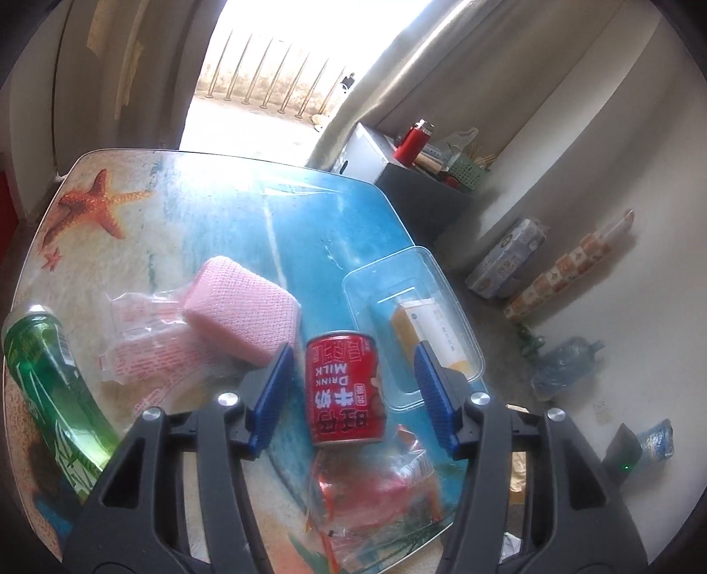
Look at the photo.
Question: For the beach-print table at (177, 212) and the pink sponge at (243, 309), which is farther from the camera?
Answer: the beach-print table

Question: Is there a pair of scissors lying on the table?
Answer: No, there is no pair of scissors on the table.

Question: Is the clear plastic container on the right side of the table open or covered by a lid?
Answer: Open

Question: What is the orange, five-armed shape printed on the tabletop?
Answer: A starfish

Question: Find the depth of the red milk can at (347, 393).
Answer: roughly 18.5 centimetres

Question: camera to the surface at (534, 212) distance pls
Answer: roughly 118.5 centimetres

Question: Taking the surface at (428, 464) as the reference, how far behind it is the surface at (500, 224) in depth?
Answer: roughly 102.0 centimetres

